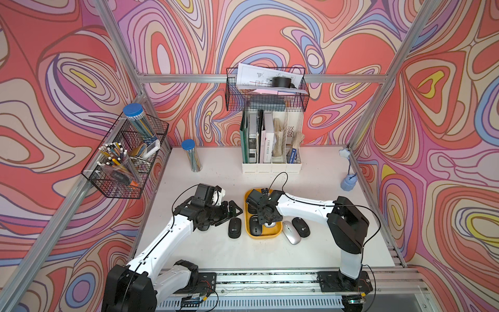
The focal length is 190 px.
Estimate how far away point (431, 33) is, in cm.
70.8
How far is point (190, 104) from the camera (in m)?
1.038
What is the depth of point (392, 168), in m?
0.903
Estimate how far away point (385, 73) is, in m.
0.905
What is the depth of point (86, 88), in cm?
64.5
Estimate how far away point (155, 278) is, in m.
0.437
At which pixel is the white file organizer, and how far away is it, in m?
(271, 142), 0.964 m
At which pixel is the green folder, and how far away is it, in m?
(244, 132), 0.885 m
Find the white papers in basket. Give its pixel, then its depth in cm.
(248, 75), 86.8 cm
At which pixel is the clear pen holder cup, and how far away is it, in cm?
(112, 156), 61.0 cm
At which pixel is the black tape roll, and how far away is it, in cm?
(277, 82), 84.2 cm
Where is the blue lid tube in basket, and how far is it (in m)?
(134, 112), 0.704 m
